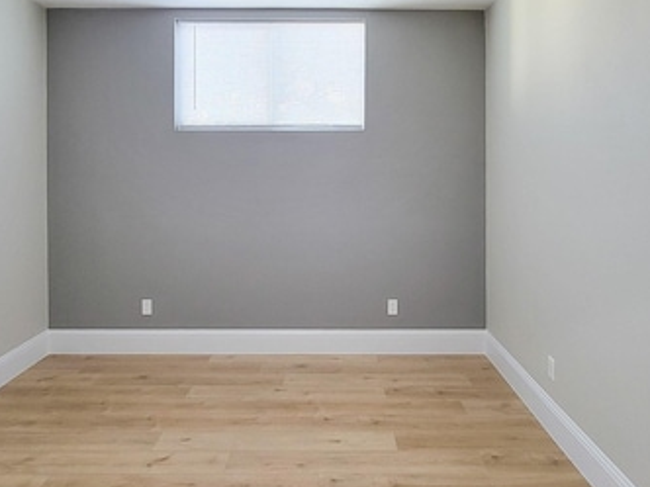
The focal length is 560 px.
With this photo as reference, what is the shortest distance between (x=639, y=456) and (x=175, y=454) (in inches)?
78.6

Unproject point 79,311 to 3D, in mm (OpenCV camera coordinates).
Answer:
(-1794, 471, 4257)

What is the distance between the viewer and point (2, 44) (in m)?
3.45

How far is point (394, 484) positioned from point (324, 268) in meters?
1.86

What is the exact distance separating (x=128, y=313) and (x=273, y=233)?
1209 mm

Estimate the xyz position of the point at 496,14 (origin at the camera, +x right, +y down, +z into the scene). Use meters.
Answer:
(1.19, -1.59, 3.67)

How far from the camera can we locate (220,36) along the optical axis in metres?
4.04

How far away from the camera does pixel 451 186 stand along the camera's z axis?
163 inches

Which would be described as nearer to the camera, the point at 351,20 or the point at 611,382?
the point at 611,382

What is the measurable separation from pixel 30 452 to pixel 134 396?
0.71 metres

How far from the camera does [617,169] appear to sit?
7.11 feet

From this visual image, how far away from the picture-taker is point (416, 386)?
145 inches

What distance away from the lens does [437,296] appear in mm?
4236

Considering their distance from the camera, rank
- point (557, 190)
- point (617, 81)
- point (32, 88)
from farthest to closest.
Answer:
point (32, 88) > point (557, 190) > point (617, 81)

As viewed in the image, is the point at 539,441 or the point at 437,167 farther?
the point at 437,167

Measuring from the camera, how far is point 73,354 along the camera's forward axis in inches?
168

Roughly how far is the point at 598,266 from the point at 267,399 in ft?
6.61

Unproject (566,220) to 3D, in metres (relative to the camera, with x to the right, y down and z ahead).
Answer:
(1.17, -0.13, 2.69)

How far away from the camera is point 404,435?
9.96ft

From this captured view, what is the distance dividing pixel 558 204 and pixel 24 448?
289cm

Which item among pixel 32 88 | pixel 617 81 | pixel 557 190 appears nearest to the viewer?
pixel 617 81

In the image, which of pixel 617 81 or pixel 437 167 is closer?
pixel 617 81

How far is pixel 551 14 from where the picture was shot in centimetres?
274
